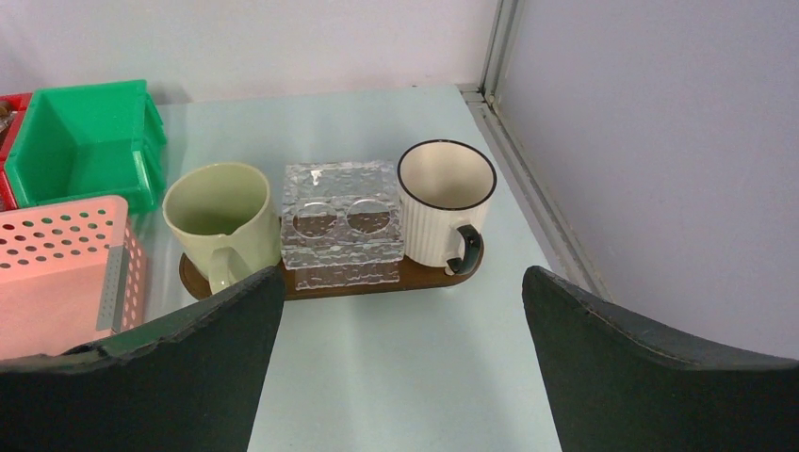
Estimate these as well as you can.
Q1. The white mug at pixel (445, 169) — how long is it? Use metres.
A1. 0.121 m

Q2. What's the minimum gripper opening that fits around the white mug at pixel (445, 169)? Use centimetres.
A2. 7.5 cm

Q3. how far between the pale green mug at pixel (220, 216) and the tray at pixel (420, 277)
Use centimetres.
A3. 20.2 cm

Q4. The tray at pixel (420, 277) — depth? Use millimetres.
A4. 400 mm

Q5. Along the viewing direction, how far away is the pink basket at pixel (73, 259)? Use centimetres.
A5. 40.7 cm

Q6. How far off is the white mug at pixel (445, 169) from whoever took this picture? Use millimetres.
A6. 394 mm

